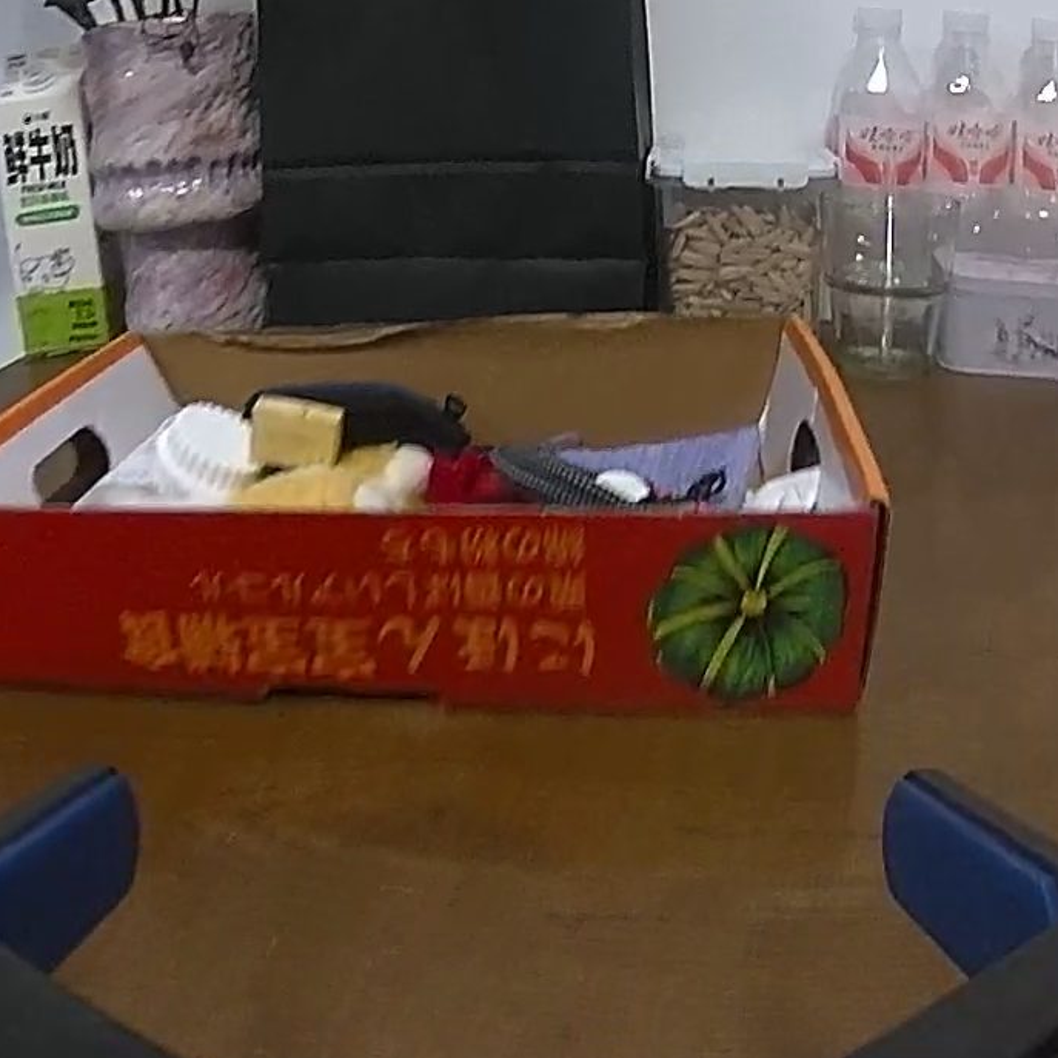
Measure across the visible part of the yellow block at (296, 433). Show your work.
Actual size ≈ 3.6 cm
Edge pixels: (250, 433), (344, 433)
Apparent size = 344 - 250 = 94 px
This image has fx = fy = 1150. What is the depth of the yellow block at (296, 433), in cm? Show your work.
Depth = focal length · actual size / apparent size = 1150 · 3.6 / 94 = 44.0 cm
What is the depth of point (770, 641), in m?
0.344
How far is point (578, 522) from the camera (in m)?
0.333
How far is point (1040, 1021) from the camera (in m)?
0.063
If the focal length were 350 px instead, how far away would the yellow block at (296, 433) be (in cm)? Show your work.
Depth = focal length · actual size / apparent size = 350 · 3.6 / 94 = 13.4 cm
